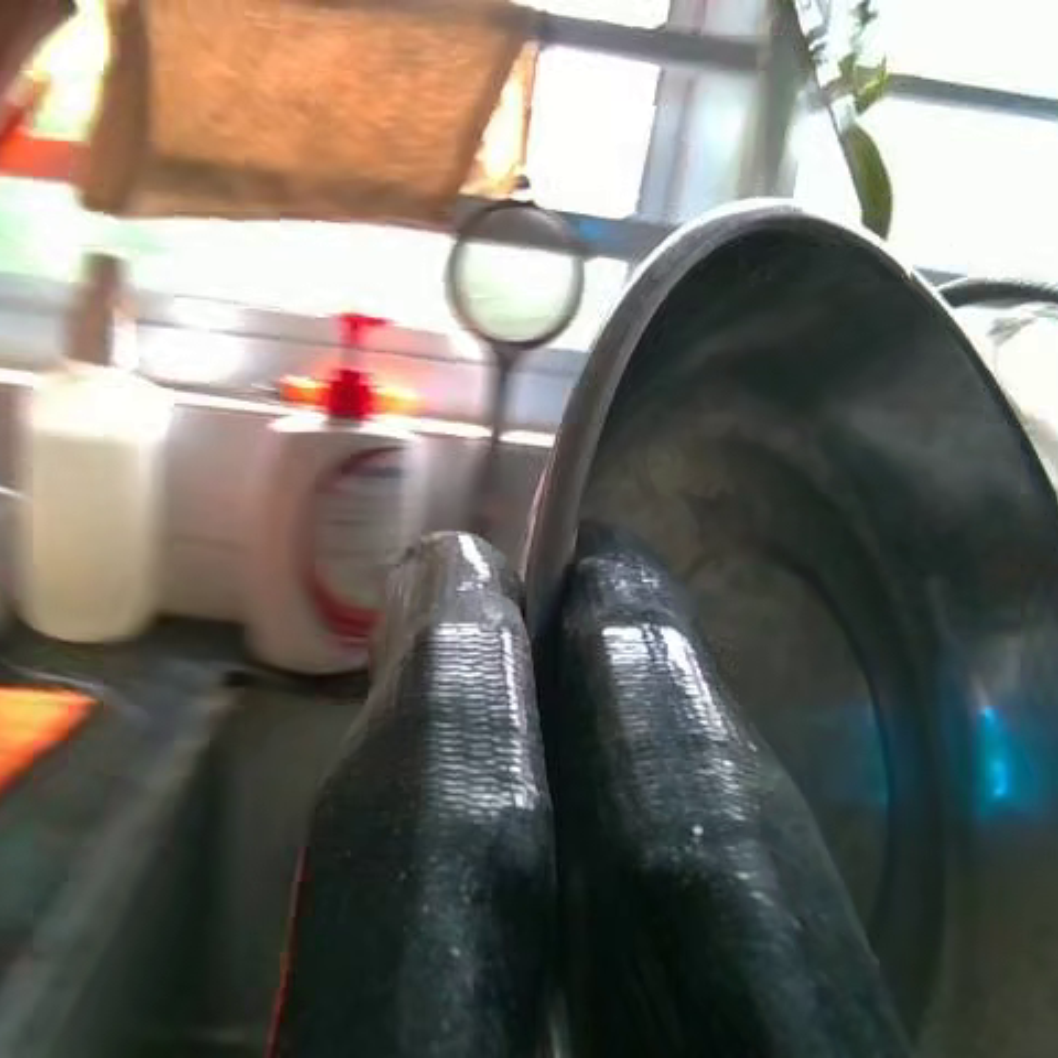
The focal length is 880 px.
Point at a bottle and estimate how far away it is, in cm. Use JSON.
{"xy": [95, 419], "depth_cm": 44.2}
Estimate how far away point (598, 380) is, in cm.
10.0
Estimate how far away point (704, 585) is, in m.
0.17
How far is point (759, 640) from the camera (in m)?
0.17
